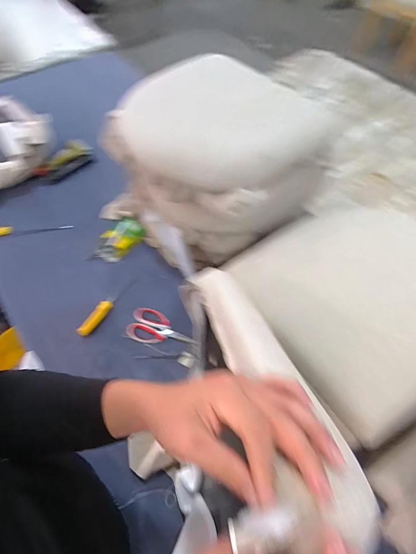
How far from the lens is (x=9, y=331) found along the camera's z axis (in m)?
1.172

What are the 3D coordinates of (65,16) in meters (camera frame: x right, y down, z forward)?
(-0.886, -1.593, 2.039)

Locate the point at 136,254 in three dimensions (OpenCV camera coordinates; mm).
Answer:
(-221, -63, 967)

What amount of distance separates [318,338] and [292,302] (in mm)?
92

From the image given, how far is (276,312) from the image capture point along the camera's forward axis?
28.57 inches

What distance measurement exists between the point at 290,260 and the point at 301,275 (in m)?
0.041

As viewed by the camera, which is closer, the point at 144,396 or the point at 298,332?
the point at 144,396

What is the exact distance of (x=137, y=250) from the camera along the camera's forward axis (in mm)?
977

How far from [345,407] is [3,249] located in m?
1.034

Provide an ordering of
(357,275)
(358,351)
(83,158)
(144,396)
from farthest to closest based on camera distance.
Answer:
1. (83,158)
2. (357,275)
3. (358,351)
4. (144,396)

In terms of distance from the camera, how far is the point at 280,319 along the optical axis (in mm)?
719

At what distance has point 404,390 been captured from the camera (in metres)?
0.621

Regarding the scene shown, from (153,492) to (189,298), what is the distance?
42.8 cm

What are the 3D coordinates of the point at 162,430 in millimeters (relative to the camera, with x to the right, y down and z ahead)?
(-39, 131, 254)

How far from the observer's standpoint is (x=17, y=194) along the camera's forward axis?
1.093 metres

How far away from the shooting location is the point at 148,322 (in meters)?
0.848

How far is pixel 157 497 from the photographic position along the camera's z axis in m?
0.621

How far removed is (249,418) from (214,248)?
689 millimetres

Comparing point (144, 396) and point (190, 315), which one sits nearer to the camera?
point (144, 396)

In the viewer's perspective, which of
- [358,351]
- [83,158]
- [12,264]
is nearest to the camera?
[358,351]

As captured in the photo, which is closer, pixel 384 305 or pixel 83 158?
pixel 384 305

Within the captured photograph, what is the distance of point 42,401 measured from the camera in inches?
13.72

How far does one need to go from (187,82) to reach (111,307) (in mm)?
627
